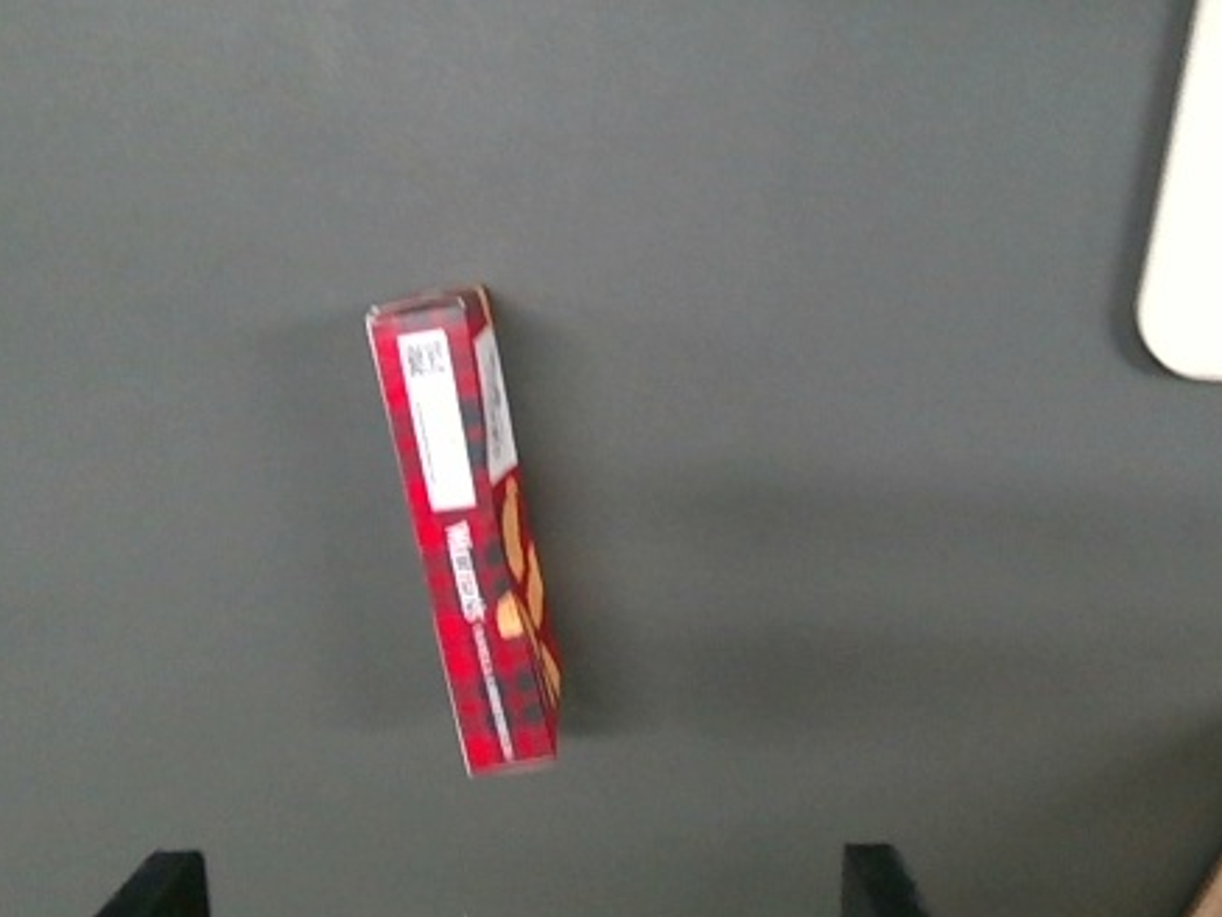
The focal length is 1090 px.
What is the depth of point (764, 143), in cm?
51.4
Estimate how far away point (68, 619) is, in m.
0.59
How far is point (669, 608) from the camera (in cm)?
58.0
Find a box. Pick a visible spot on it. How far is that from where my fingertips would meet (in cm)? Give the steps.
Where the fingertips would meet: at (517, 854), depth: about 16.3 cm
Box: at (473, 526), depth: about 47.0 cm
Ahead = object depth - fingertip depth = 47.0 - 16.3 = 30.7 cm
Right of the fingertips: about -4.1 cm
Down from the fingertips: about -4.4 cm
Total distance = sqrt(ahead^2 + right^2 + down^2) = sqrt(30.7^2 + (-4.1)^2 + (-4.4)^2) = 31.3 cm
